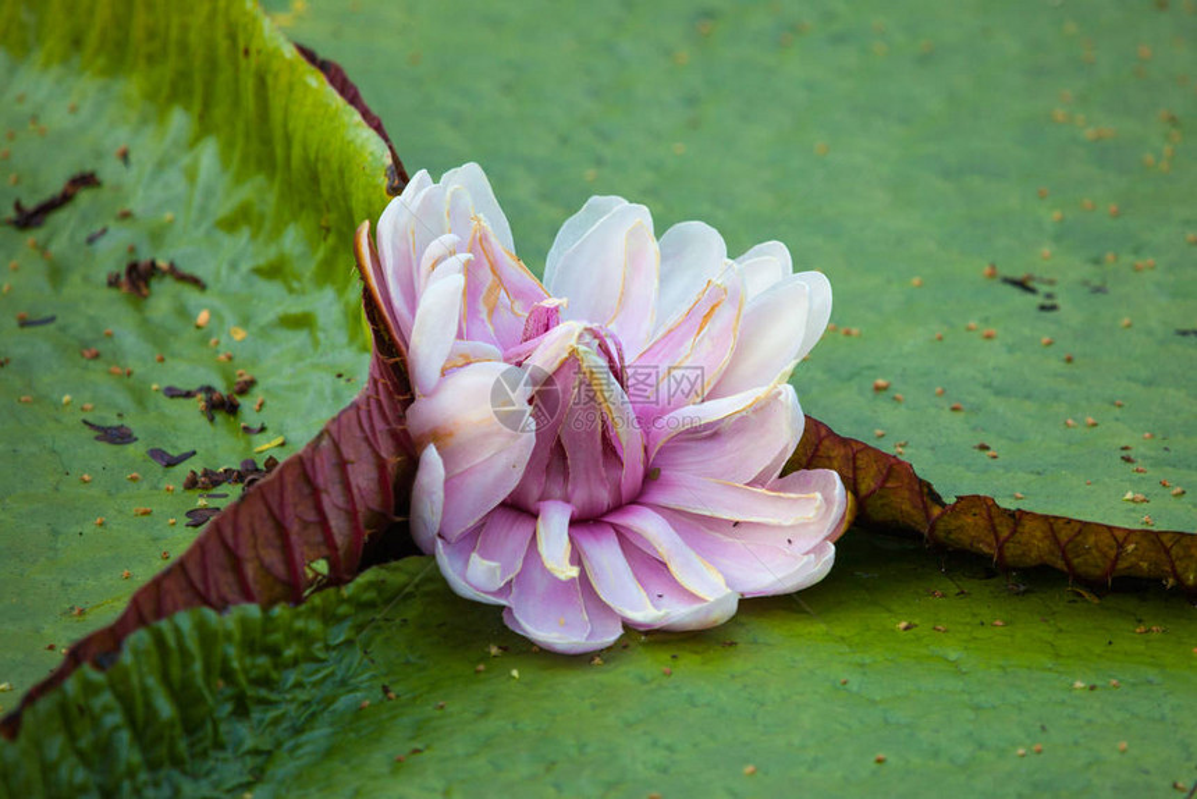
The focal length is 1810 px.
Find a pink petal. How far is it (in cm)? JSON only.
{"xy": [730, 500], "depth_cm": 87.2}
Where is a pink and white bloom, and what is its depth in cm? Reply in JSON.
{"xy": [604, 415], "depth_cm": 84.0}
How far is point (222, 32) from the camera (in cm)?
115.7
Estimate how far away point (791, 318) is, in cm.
88.8
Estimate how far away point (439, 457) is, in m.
0.832
